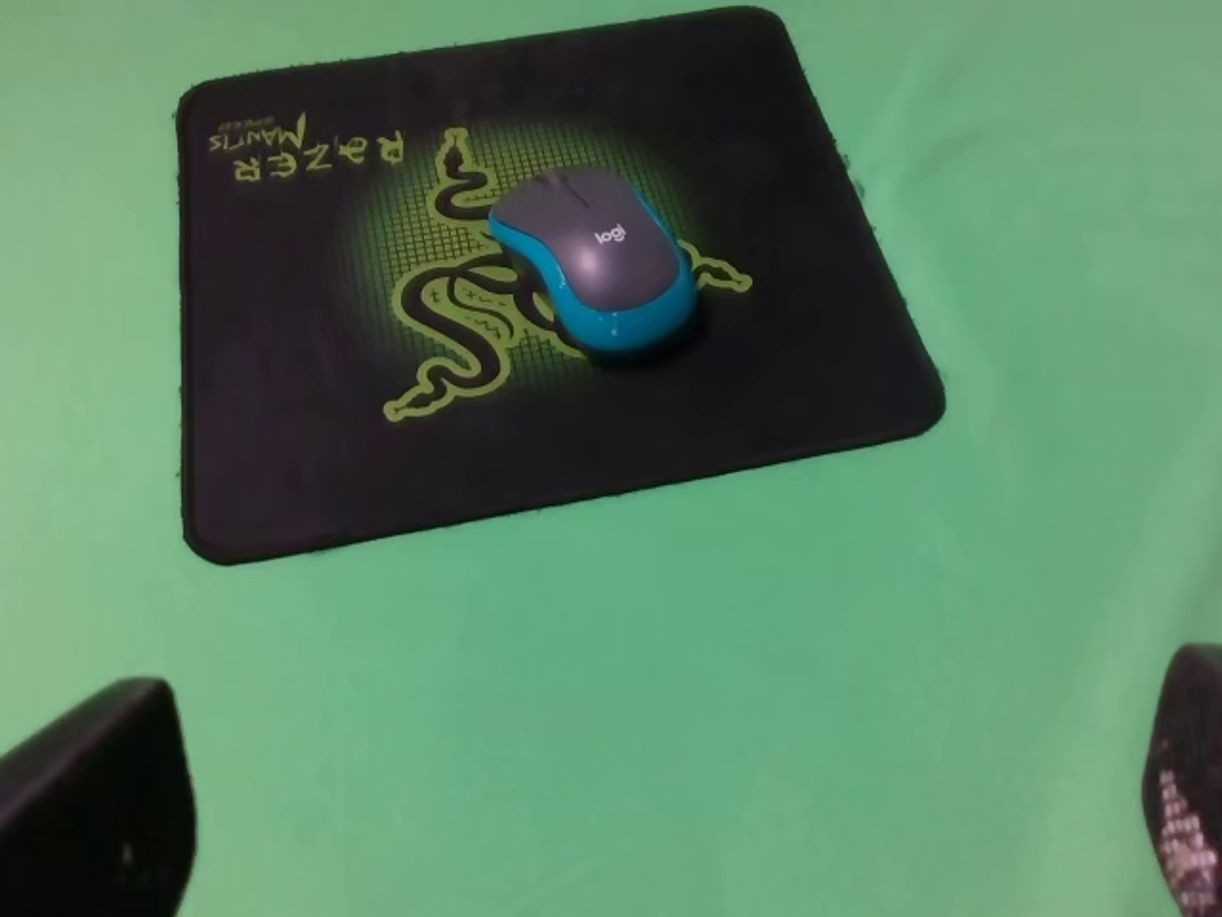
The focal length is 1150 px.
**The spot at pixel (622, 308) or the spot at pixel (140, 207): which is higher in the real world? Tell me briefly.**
The one that's higher is the spot at pixel (622, 308).

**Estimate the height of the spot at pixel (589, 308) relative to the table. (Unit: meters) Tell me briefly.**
Relative to the table, the height of the spot at pixel (589, 308) is 0.027 m.

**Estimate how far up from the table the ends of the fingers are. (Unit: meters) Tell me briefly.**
To bring its tips level with the table, the hand must descend 0.229 m.

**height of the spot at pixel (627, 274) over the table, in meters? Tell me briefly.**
Relative to the table, the height of the spot at pixel (627, 274) is 0.034 m.

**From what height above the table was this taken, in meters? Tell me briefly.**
The camera is 0.350 m above the table.

